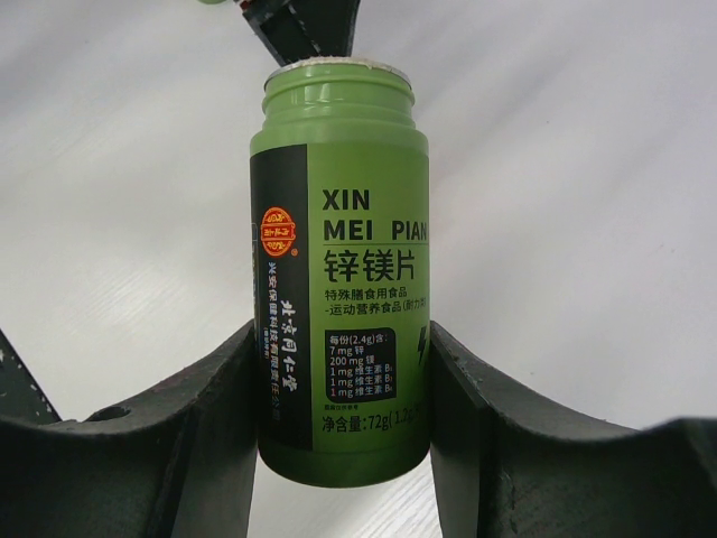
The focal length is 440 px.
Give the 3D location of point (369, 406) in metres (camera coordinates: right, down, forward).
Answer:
(0.003, 0.032, 0.104)

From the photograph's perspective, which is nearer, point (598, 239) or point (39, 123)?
point (598, 239)

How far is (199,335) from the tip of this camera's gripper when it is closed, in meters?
0.246

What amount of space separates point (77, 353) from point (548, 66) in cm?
48.0

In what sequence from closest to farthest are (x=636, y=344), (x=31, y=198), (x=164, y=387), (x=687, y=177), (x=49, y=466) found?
1. (x=49, y=466)
2. (x=164, y=387)
3. (x=636, y=344)
4. (x=687, y=177)
5. (x=31, y=198)

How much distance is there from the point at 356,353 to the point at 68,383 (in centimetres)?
35.4

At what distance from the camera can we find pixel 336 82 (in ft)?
0.336

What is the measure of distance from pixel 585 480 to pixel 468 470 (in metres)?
0.041

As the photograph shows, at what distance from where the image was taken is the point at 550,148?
0.377m

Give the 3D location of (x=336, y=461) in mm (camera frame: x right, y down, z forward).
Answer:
(-5, 45, 103)

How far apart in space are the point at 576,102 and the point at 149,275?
1.319 feet

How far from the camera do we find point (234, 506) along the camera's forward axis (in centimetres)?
10.1

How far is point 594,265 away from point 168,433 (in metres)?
0.360

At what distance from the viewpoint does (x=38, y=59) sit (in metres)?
0.436

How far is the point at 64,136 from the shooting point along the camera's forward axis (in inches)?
16.23

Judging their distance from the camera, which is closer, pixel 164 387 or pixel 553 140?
pixel 164 387

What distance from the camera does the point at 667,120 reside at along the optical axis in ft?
1.232

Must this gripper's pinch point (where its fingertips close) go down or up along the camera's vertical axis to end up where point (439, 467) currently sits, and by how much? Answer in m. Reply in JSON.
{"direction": "down", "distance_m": 0.032}

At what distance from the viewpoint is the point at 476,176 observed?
0.375 meters

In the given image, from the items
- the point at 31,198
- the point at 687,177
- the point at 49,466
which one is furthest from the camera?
the point at 31,198

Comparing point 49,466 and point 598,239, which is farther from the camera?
point 598,239

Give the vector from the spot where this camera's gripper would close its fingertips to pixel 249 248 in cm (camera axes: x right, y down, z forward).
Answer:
(-8.9, -4.1, 22.4)

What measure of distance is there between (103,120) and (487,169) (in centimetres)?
36.0

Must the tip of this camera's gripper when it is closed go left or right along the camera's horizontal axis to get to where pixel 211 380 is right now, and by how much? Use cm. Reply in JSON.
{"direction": "left", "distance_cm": 2.8}

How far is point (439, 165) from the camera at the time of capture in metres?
0.380

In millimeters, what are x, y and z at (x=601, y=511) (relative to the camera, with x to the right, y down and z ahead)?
(26, 26, 47)

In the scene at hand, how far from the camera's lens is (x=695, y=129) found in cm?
37.2
